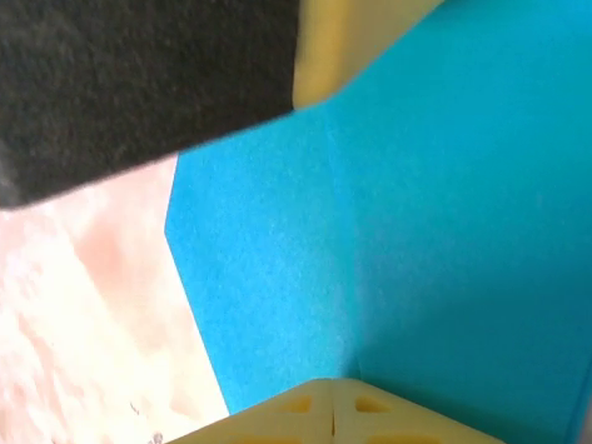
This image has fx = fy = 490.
Prompt: in the picture how much farther away the spot at <545, 134> is than the spot at <245, 45>
Answer in mm. Roughly is fine.
Response: about 21 mm

Prompt: Work out how much farther the spot at <292, 298> lies from the camera than the spot at <533, 115> does. Answer in mm. Roughly is fine.
Response: about 34 mm

Prompt: Could you estimate how far the spot at <543, 342> is from the camera? Answer in mm. Roughly is fine.
Response: about 68 mm

Prompt: Which one is deeper in the image, the spot at <144, 248> or the spot at <23, 252>?
Response: the spot at <23, 252>

